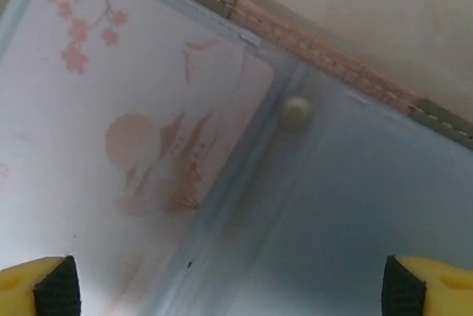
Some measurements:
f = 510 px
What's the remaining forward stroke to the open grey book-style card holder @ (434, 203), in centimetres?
Something like 1.1 centimetres.
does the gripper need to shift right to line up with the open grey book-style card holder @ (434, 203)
yes
